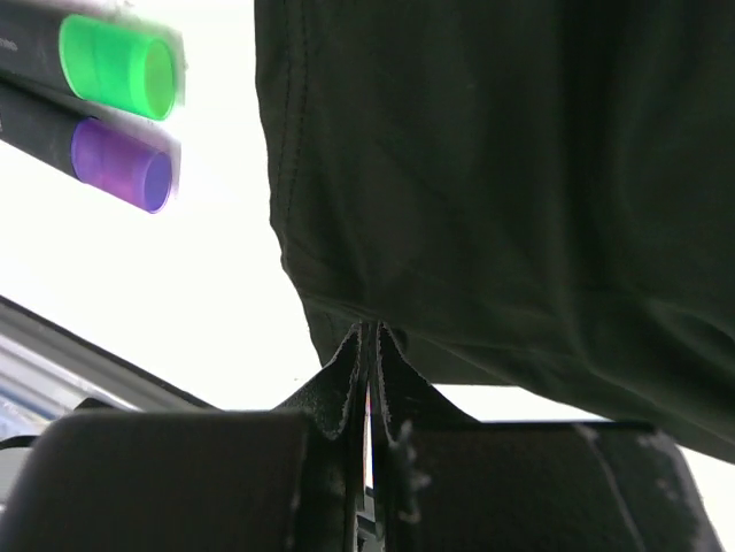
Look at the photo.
Let me know the depth of the spot at pixel (616, 300). Round it.
Answer:
Roughly 14 cm.
Let me know the depth of the spot at pixel (513, 182). Round it.
Answer:
Roughly 14 cm.
Let me know the depth of the spot at pixel (619, 127). Round it.
Answer:
Roughly 12 cm.
